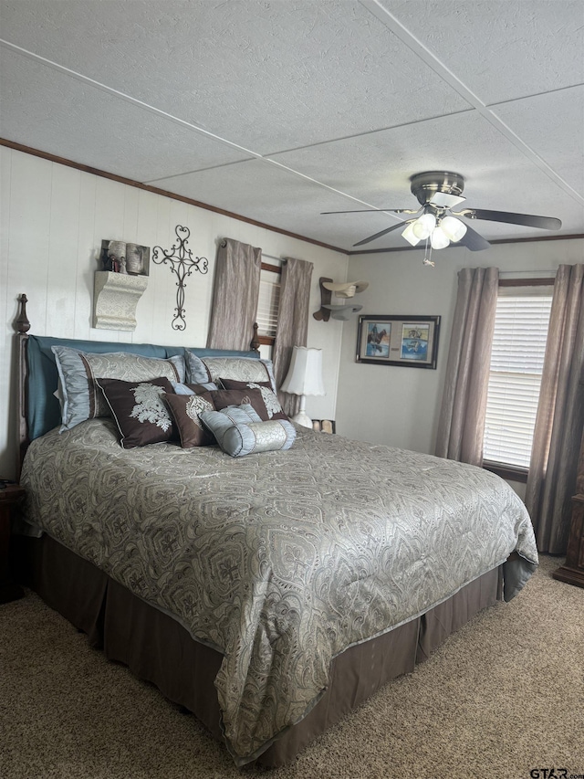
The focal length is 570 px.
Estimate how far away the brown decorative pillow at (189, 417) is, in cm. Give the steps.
Endpoints: (189, 395), (189, 448)
Real size: about 29.5 cm
Size in pixels = 448 - 395 = 53 px
Depth = focal length * real size / size in pixels = 570 * 29.5 / 53 = 317.3 cm
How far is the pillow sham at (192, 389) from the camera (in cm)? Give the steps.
Endpoints: (173, 388), (217, 388)
Real size: about 27.8 cm
Size in pixels = 217 - 173 = 44 px
Depth = focal length * real size / size in pixels = 570 * 27.8 / 44 = 360.1 cm
